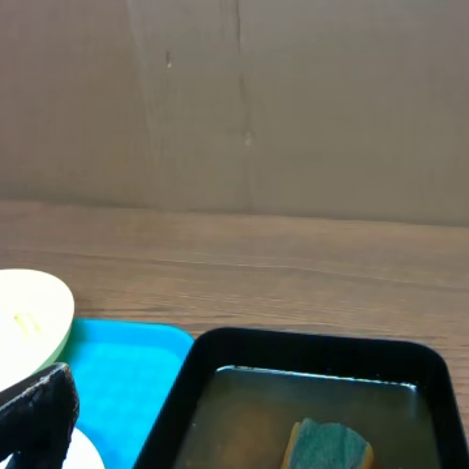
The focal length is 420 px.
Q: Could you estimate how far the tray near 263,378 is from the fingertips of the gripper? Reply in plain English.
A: Straight-line range from the fingertips to the tray near 263,378: 260 millimetres.
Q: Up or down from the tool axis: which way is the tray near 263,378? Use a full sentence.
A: To aim directly at the tray near 263,378, the end effector must shift, in its own frame, down.
